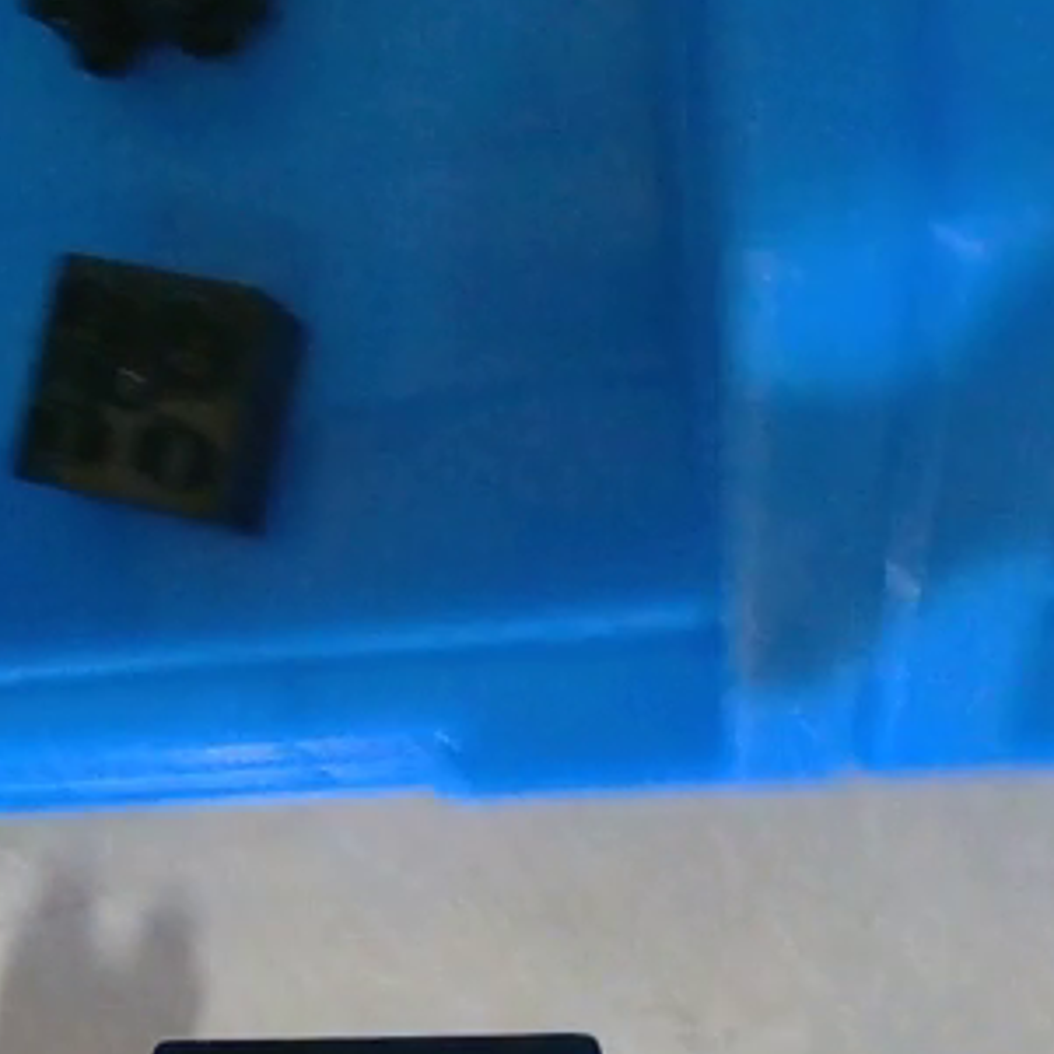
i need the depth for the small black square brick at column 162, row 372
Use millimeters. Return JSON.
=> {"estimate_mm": 185}
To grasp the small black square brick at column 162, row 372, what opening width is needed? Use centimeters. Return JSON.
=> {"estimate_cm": 3.4}
